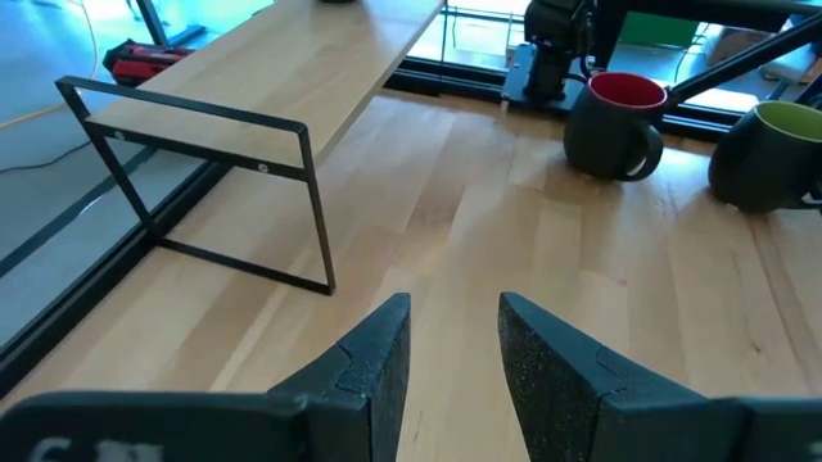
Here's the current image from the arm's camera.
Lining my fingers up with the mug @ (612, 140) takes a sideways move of 8.5in to the right.
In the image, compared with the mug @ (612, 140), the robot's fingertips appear lower.
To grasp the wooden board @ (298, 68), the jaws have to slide left.
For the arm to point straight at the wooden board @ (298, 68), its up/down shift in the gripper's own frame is 2.8in up.
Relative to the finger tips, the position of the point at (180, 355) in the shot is lower.
